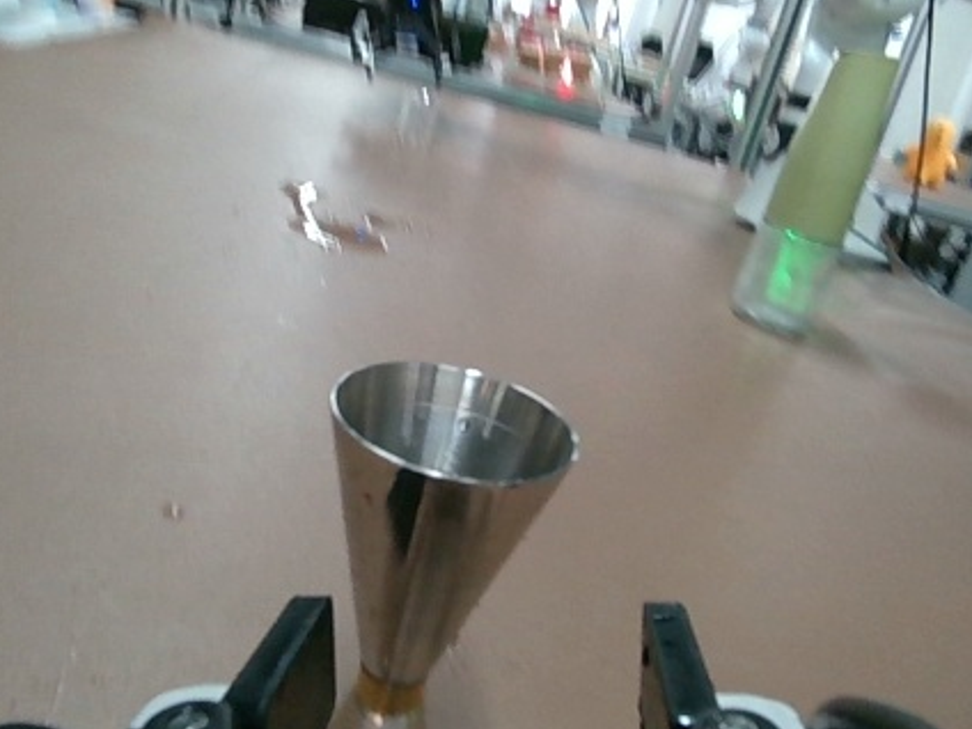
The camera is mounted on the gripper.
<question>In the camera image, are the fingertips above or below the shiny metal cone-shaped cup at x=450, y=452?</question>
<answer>Below.</answer>
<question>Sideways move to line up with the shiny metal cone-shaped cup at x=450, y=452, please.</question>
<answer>7 mm to the left.</answer>
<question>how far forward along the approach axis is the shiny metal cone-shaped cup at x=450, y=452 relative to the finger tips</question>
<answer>13 mm.</answer>
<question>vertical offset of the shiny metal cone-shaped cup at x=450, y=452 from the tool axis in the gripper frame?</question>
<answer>38 mm up.</answer>
